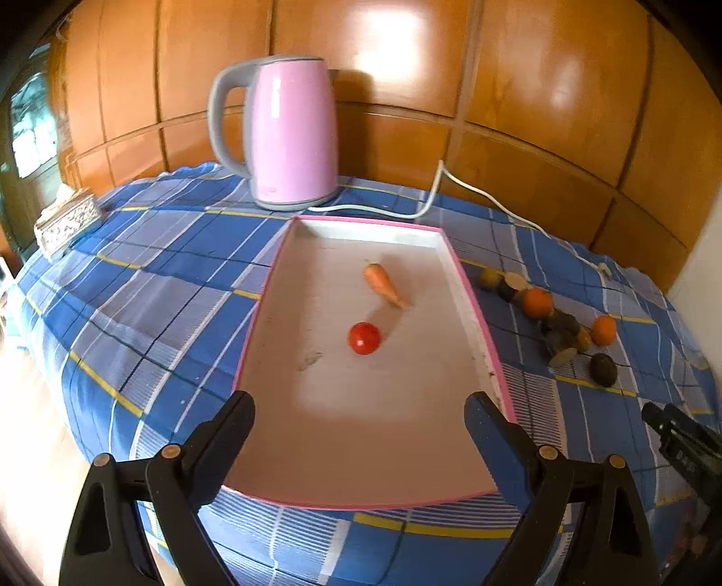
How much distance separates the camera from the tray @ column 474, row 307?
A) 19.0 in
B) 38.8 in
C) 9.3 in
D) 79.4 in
C) 9.3 in
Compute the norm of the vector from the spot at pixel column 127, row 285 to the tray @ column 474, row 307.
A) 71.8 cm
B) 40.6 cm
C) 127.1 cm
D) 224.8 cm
B) 40.6 cm
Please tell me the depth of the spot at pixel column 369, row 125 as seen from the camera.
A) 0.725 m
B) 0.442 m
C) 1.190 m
B) 0.442 m
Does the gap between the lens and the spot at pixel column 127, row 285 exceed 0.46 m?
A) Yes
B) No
B) No
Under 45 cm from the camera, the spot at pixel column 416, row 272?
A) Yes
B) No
A) Yes
